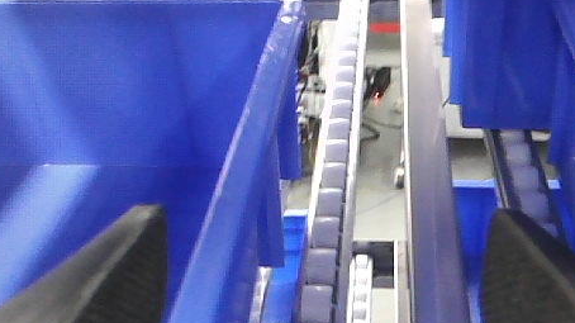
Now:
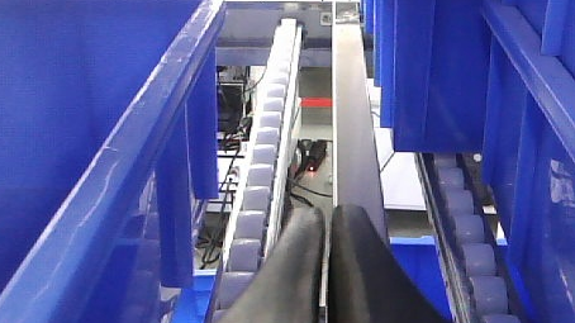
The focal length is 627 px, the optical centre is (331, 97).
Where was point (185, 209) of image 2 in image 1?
[276, 202]
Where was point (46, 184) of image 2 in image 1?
[149, 162]
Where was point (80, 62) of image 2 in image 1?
[174, 60]
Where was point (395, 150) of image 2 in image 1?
[464, 126]
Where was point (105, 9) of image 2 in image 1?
[194, 14]
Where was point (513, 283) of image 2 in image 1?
hidden
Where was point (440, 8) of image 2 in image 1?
out of view
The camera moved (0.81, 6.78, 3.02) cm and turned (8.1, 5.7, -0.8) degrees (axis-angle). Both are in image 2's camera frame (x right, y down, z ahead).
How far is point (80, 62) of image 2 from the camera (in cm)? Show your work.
Match in image 1: (174, 60)
Lens distortion: small
With the camera's turn undone = (174, 60) rotated by (-8.1, -5.7, 0.8) degrees = (105, 146)
Parallax in y = 146 − 62 = 84 px
Pixels from centre = 146 − 97 = 49 px
Depth = (focal length × move down − pixels from centre × move ahead) / parallax = (627 × 6.78 − 49 × 3.02) / 84 = (4251.06 − 147.98) / 84 = 4103.08 / 84 = 48.8 cm
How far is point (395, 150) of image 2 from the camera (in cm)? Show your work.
Match in image 1: (464, 126)
Lens distortion: small
With the camera's turn undone = (464, 126) rotated by (-8.1, -5.7, 0.8) degrees = (400, 216)
Parallax in y = 216 − 150 = 66 px
Pixels from centre = 216 − 97 = 119 px
Depth = (focal length × move down − pixels from centre × move ahead) / parallax = (627 × 6.78 − 119 × 3.02) / 66 = (4251.06 − 359.38) / 66 = 3891.68 / 66 = 59.0 cm
